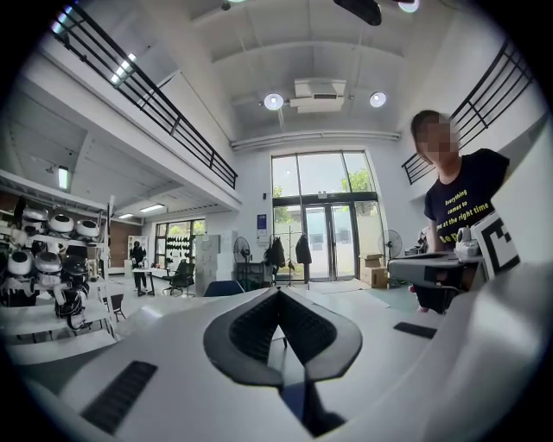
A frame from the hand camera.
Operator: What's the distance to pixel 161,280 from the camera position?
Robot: In this image, the depth of pixel 161,280 is roughly 3.71 m.
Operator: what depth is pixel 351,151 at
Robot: The distance from the camera to pixel 351,151 comes out to 4.21 m.
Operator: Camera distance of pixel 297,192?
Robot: The camera sees pixel 297,192 at a depth of 4.28 m.
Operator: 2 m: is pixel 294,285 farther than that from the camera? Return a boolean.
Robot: true
